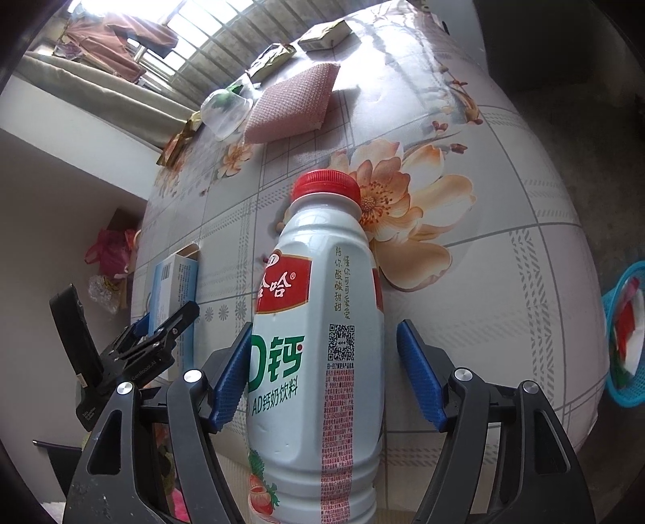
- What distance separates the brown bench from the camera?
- Brown bench not visible
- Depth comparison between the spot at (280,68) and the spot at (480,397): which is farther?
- The spot at (280,68)
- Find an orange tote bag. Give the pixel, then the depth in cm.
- No orange tote bag in this image
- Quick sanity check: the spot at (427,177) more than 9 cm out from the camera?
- Yes
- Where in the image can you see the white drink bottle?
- (323,323)
